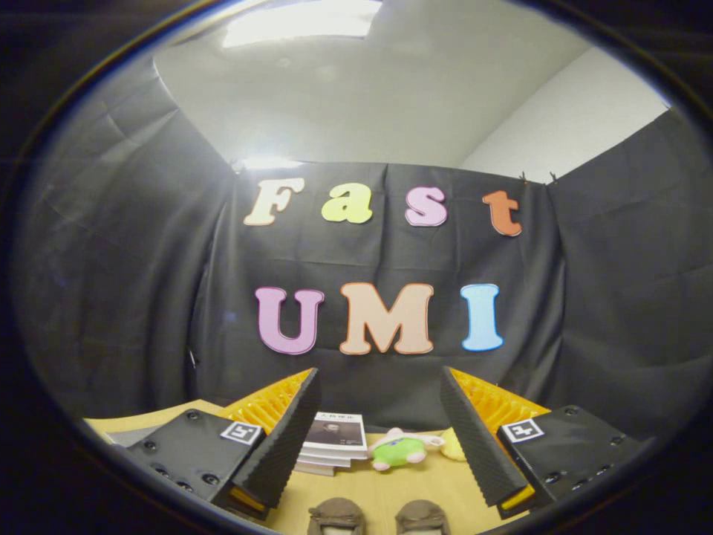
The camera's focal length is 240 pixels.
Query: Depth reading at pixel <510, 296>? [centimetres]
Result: 86.9
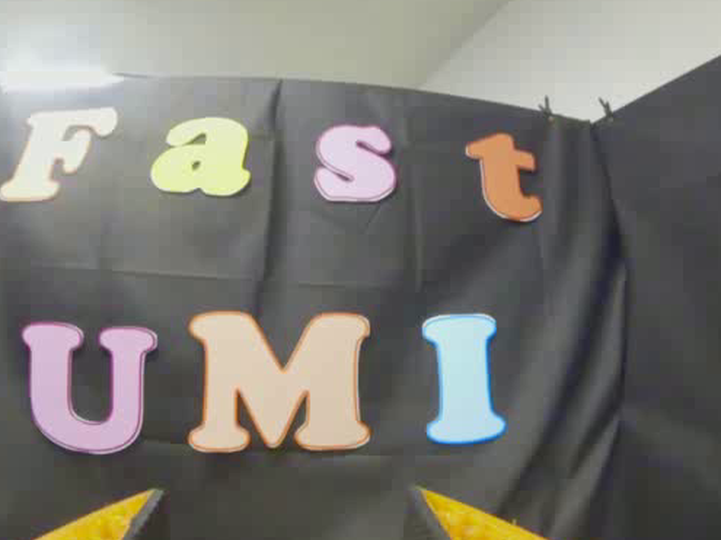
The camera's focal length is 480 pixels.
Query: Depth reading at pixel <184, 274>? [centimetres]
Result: 94.8
